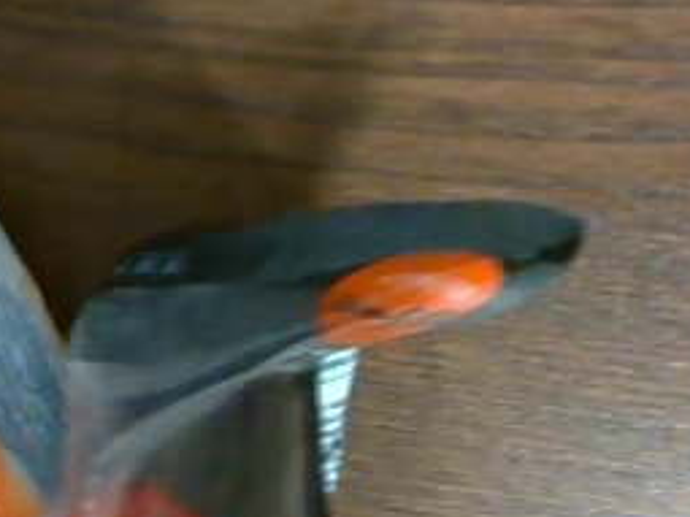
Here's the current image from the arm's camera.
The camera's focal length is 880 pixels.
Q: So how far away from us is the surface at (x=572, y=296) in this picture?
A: 13.3 cm, roughly.
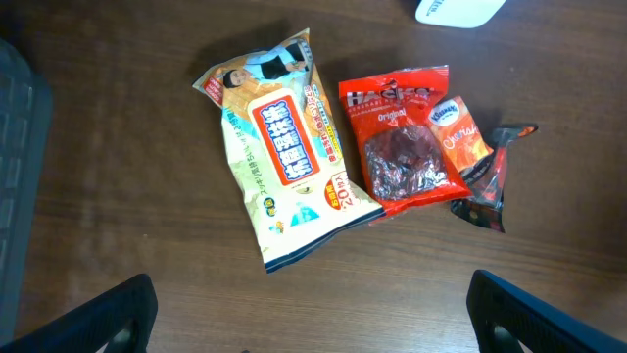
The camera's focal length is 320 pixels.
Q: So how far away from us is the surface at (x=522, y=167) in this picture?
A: 38.4 cm, roughly.
